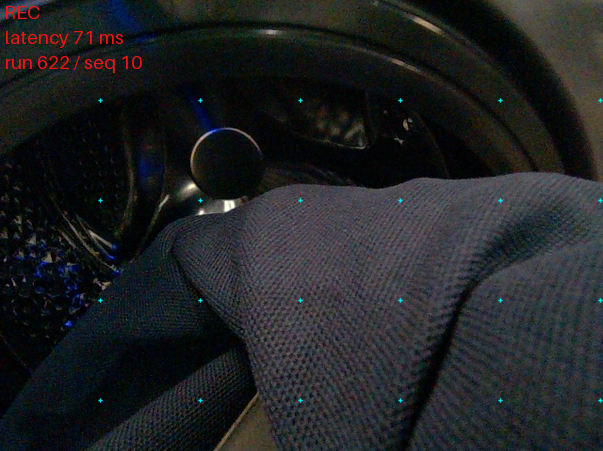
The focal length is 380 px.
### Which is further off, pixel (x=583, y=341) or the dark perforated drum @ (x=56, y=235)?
dark perforated drum @ (x=56, y=235)

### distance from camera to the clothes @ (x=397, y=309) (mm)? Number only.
56

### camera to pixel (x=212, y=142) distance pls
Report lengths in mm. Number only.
562

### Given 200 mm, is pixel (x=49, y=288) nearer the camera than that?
Nope.

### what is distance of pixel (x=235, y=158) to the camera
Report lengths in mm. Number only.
582

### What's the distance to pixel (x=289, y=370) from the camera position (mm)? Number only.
58

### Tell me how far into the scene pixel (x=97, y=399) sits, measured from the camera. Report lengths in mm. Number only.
100

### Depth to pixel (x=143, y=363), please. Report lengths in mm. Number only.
96

